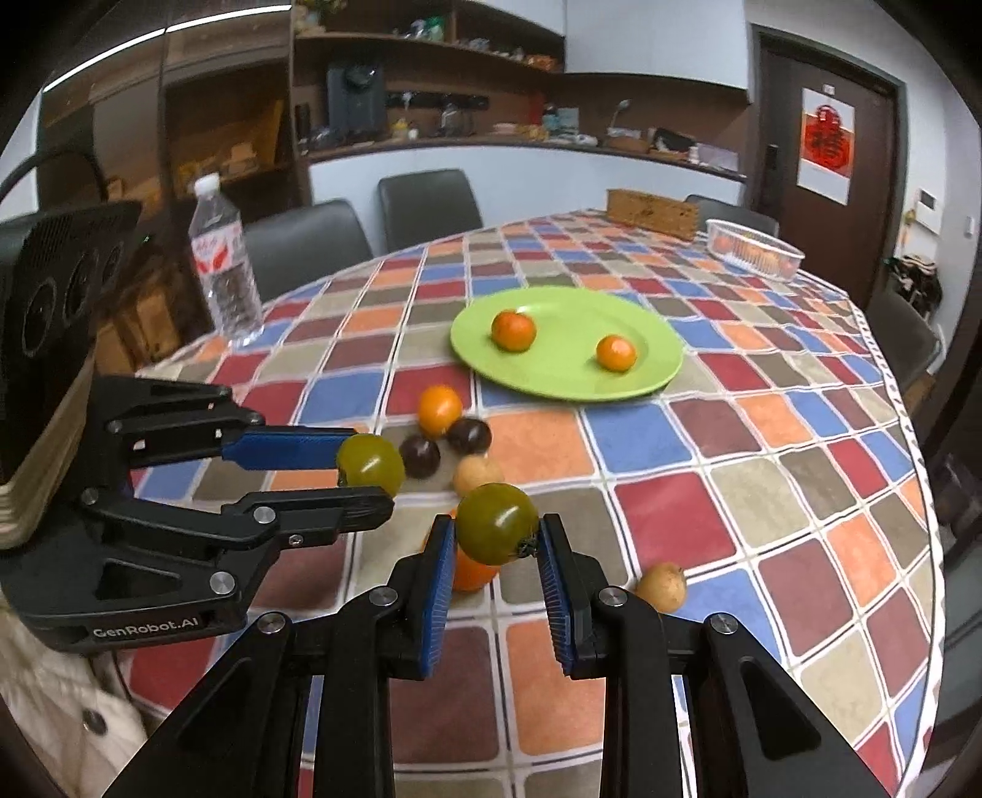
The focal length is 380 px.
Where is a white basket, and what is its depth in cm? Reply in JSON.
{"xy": [744, 247], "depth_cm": 64.4}
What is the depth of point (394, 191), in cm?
99.9
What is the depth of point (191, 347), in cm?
40.5
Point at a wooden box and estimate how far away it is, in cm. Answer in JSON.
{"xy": [639, 209], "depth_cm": 84.7}
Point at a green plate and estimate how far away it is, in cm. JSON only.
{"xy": [560, 367], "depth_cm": 32.1}
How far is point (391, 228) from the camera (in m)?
1.03
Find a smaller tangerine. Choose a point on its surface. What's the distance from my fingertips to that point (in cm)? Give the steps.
Where the fingertips would meet: at (499, 527), depth: about 12.9 cm
Smaller tangerine: at (615, 353), depth: about 30.0 cm
Forward = object depth - fingertip depth = 30.0 - 12.9 = 17.1 cm
Right of the fingertips: about 9.7 cm
Down from the fingertips: about -9.4 cm
Total distance = sqrt(forward^2 + right^2 + down^2) = sqrt(17.1^2 + 9.7^2 + (-9.4)^2) = 21.8 cm
